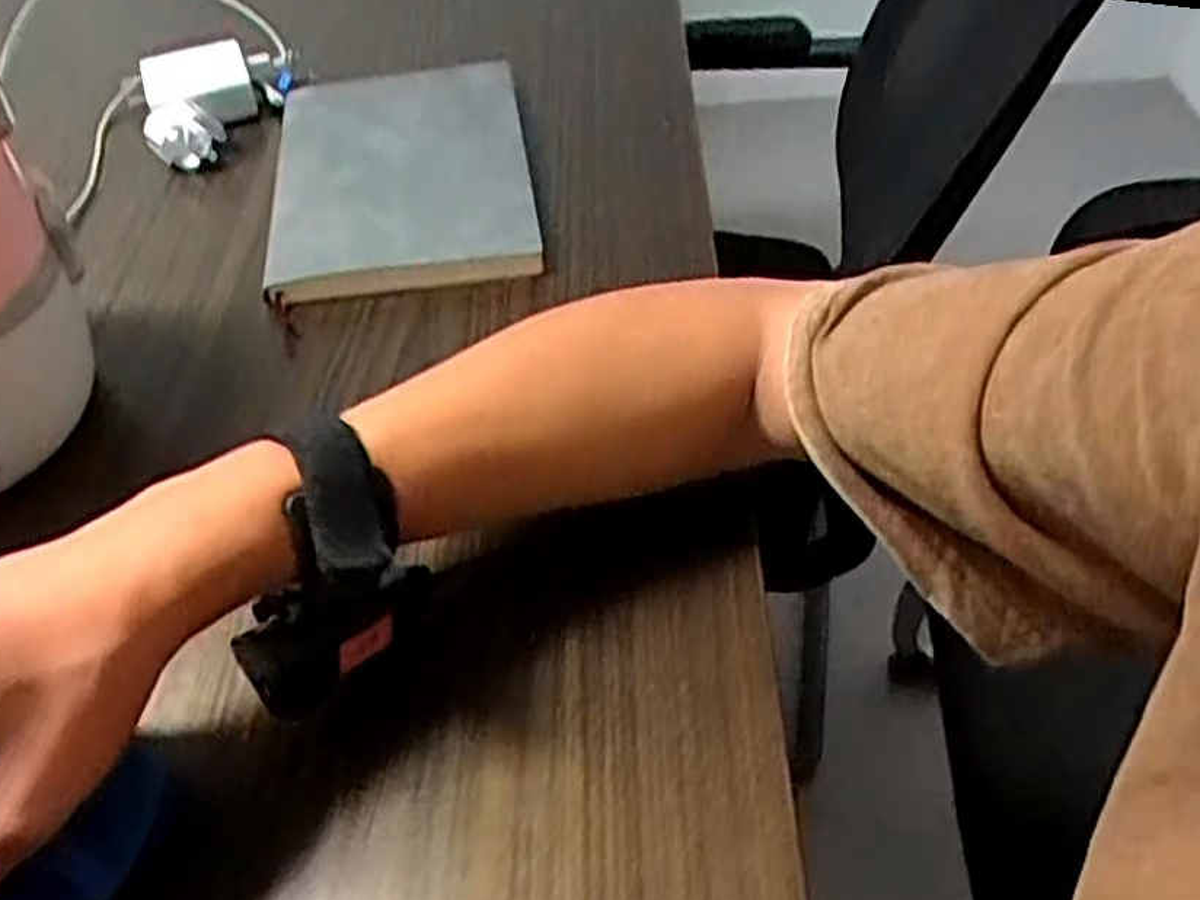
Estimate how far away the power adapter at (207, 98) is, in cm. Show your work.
Opposite edges: (139, 76), (294, 76)
Physical size ~ 10.1 cm
Size in the image = 294 - 139 = 155 px
Focal length ~ 1020 px
Depth = focal length * physical size / size in the image = 1020 * 10.1 / 155 = 66.5 cm
